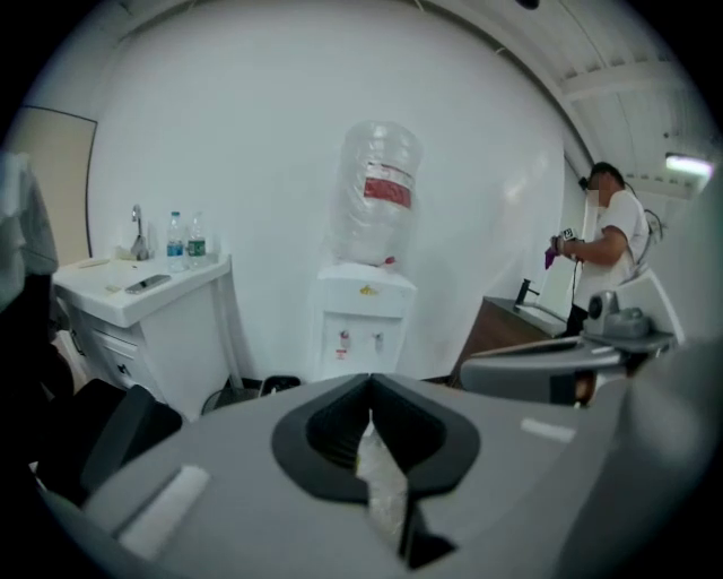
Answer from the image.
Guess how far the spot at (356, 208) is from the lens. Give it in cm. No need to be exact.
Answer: It's about 45 cm away.
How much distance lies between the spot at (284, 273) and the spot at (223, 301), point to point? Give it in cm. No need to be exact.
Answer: It's about 31 cm.
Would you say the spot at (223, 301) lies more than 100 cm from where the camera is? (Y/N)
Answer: N
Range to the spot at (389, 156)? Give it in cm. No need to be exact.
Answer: It's about 40 cm away.
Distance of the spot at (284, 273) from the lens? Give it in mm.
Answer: That's 626 mm.
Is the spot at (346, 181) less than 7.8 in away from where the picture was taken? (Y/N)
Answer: N
